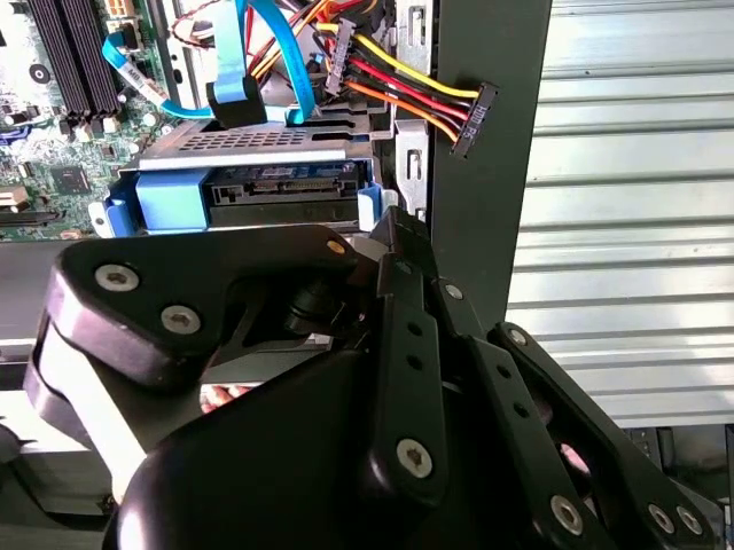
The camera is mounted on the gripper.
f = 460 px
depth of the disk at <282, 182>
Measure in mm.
193 mm.
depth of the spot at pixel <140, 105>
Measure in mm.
302 mm.
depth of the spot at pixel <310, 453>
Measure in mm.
68 mm.
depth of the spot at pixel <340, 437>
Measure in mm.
73 mm.
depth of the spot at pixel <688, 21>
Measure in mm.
298 mm.
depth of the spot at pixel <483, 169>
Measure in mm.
168 mm.
